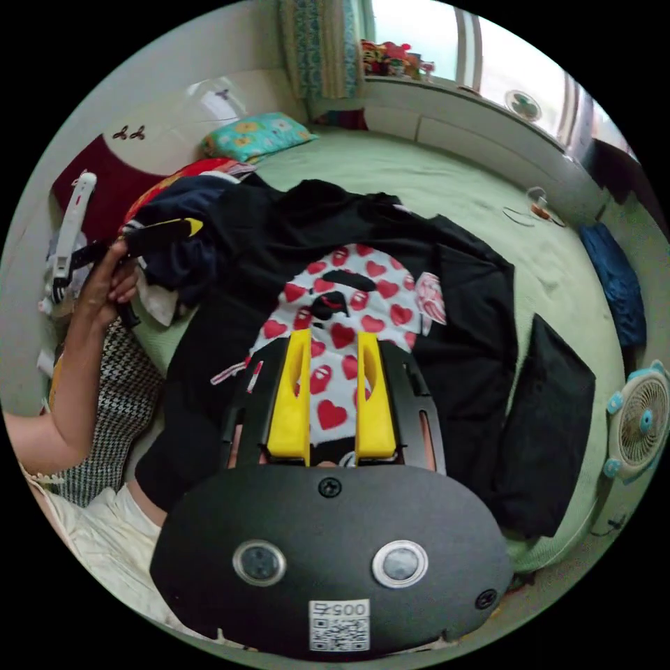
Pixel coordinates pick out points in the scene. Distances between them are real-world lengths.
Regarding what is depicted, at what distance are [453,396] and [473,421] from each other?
0.052m

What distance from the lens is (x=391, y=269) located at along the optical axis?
0.336 m

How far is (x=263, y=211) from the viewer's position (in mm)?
385

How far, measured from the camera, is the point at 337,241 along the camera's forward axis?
0.368 meters

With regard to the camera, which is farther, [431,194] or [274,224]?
[431,194]

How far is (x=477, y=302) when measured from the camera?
0.928 feet

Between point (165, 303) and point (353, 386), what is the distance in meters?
0.428

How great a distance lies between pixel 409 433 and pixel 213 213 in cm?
51.8

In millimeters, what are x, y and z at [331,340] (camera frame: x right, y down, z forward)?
(-9, 2, 294)

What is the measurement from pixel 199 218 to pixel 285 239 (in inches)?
8.48

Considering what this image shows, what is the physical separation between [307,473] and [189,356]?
373 millimetres

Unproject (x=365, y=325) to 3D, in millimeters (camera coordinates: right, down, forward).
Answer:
(44, -20, 293)

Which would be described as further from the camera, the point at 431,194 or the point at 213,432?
the point at 431,194

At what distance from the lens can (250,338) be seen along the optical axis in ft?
0.993

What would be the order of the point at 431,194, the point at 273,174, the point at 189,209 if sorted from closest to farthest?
the point at 189,209, the point at 431,194, the point at 273,174

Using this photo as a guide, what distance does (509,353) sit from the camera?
0.242m

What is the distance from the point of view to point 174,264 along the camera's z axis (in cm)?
29.2

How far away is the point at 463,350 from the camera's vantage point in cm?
25.4

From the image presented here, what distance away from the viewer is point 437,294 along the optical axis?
0.303 metres

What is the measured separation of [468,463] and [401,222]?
0.445 metres

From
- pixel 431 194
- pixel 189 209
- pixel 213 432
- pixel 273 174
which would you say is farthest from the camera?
pixel 273 174

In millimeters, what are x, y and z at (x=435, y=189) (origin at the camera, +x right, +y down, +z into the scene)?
(334, -504, 487)
